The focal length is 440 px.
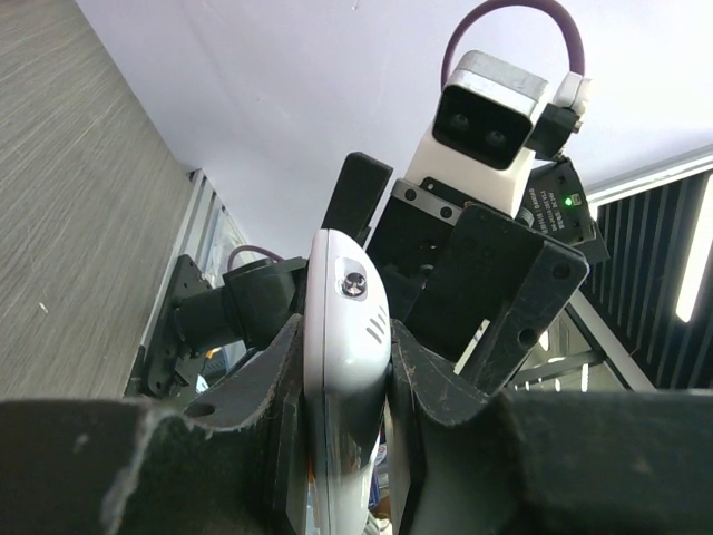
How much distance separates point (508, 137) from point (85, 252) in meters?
0.351

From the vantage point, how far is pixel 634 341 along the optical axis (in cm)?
349.2

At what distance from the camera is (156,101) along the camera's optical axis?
0.594 meters

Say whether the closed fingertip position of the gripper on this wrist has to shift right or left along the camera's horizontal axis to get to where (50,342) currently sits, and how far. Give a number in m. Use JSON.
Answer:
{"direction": "left", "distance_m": 0.214}

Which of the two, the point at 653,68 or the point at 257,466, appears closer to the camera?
the point at 257,466

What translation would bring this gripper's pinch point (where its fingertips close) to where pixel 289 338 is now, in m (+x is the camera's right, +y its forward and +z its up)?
(-0.015, -0.032, 0.000)

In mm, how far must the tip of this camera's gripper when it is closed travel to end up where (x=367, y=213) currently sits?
72

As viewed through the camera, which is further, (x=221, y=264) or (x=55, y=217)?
(x=221, y=264)

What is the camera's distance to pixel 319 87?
626 mm

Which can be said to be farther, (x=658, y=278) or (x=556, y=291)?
(x=658, y=278)

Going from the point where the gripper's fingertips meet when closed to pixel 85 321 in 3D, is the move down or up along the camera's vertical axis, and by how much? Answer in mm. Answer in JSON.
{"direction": "down", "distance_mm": 23}

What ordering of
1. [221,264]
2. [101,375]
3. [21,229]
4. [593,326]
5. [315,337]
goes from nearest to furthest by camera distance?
[315,337], [21,229], [101,375], [221,264], [593,326]

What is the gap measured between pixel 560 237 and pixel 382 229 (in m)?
0.113

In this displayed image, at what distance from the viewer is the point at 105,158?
1.457 ft

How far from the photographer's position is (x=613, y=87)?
689 millimetres

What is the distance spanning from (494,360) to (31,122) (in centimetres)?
40.4

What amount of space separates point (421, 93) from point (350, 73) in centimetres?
11.3

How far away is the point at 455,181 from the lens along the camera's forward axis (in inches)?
8.69

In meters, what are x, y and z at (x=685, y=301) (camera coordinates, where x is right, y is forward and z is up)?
(2.104, 2.773, -0.202)

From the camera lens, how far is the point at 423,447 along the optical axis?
0.060 meters

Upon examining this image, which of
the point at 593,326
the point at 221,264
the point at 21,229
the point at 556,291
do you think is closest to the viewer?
the point at 556,291

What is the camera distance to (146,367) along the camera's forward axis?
1.308 ft

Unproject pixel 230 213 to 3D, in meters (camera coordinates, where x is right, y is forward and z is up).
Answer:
(-0.217, 0.745, 0.096)

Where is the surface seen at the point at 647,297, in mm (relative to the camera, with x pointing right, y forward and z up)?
(2139, 3191, -200)

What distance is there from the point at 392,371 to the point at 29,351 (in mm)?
297

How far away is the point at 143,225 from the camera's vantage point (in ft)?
1.556

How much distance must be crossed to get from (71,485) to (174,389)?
439 millimetres
